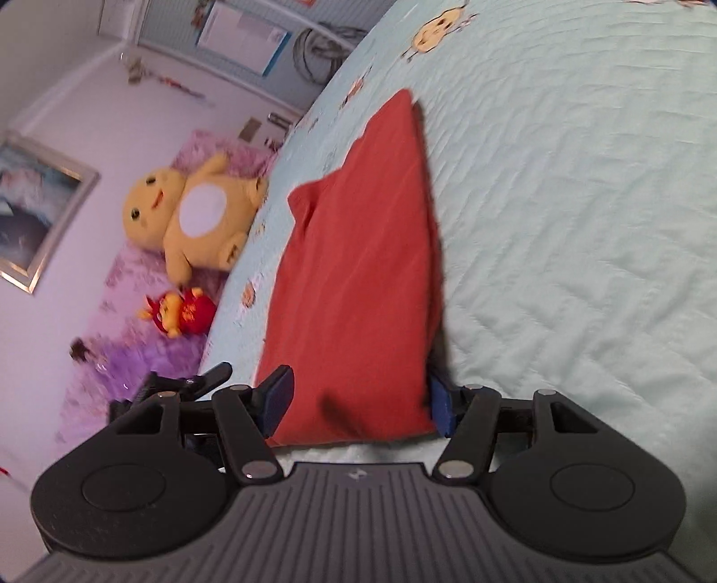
**By what amount is the point at (258,254) deeper than the point at (564,133) in inches? Number only.**
24.1

**Pick the farther one: the point at (115,287) or the point at (550,150).**
point at (115,287)

**camera to the point at (91,167) longer than camera to the point at (92,372)? Answer yes or no.**
Yes

**What's the depth to the point at (89,161) in inches? Number only.**
49.9

